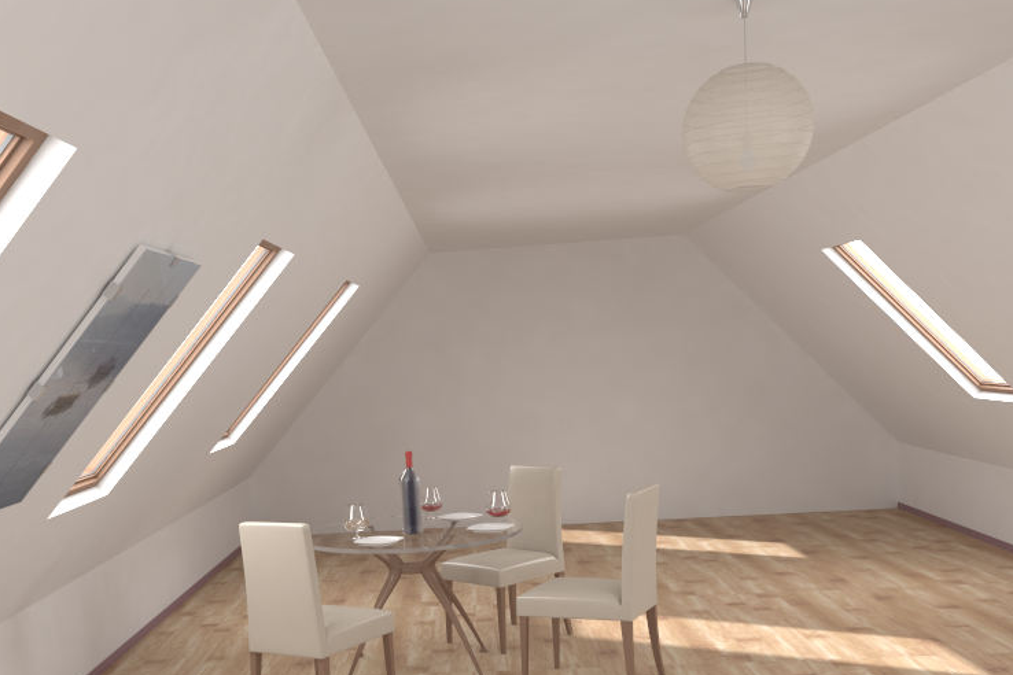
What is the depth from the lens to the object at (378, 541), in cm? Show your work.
Edge pixels: (353, 540), (400, 540)
True size across the line of sight ≈ 23.6 cm
Size in pixels = 400 - 353 = 47 px
Focal length ≈ 1220 px
Distance from the camera = focal length × true size / size in pixels = 1220 × 23.6 / 47 = 612.6 cm
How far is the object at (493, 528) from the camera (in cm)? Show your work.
Edge pixels: (466, 528), (513, 526)
True size across the line of sight ≈ 24.2 cm
Size in pixels = √((513 - 466)² + (528 - 526)²) = 47 px
Distance from the camera = focal length × true size / size in pixels = 1220 × 24.2 / 47 = 628.2 cm
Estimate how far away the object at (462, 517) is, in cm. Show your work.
Edge pixels: (436, 518), (481, 514)
True size across the line of sight ≈ 24.9 cm
Size in pixels = √((481 - 436)² + (518 - 514)²) = 45 px
Distance from the camera = focal length × true size / size in pixels = 1220 × 24.9 / 45 = 675.1 cm
